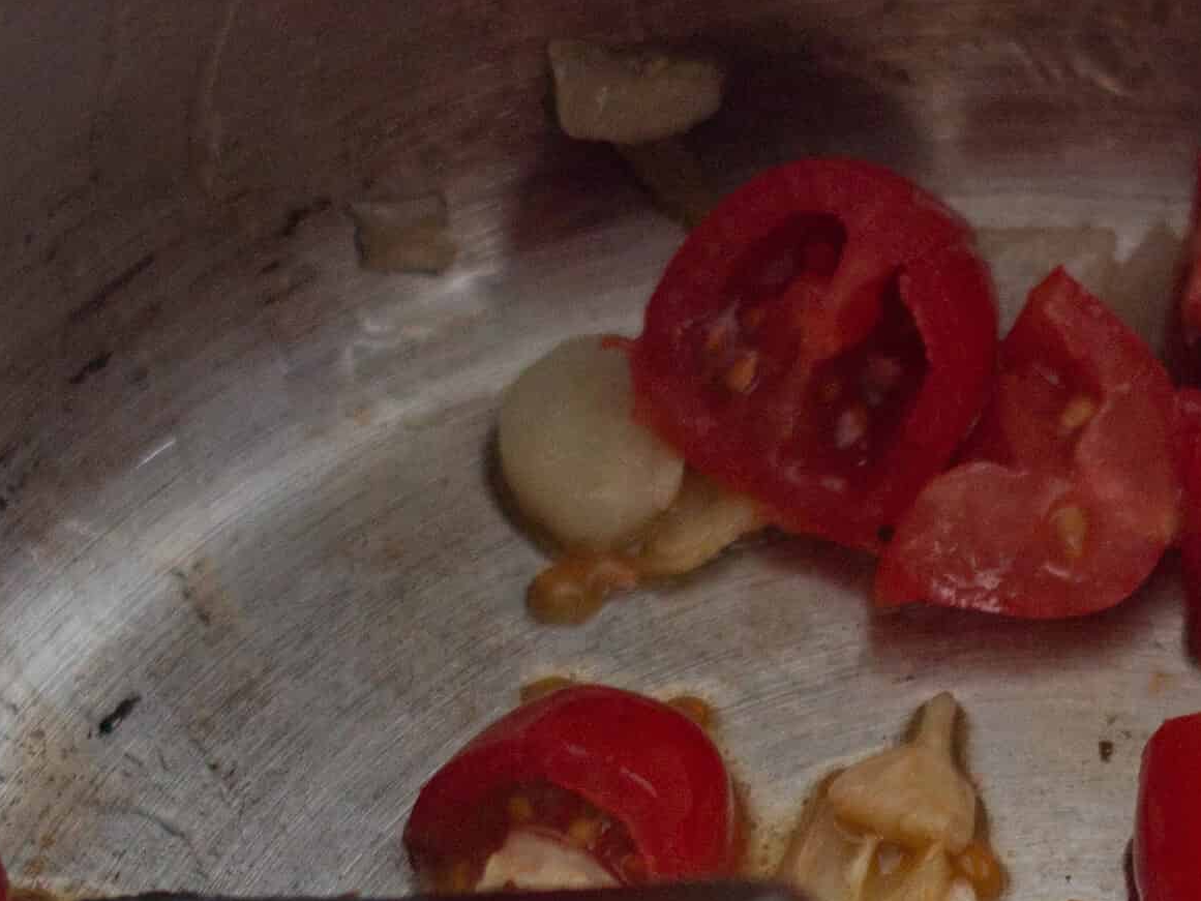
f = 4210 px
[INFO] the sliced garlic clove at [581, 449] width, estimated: 1.5 cm.
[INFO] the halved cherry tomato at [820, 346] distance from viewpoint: 30.0 cm.
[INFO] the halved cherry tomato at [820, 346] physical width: 2.6 cm.
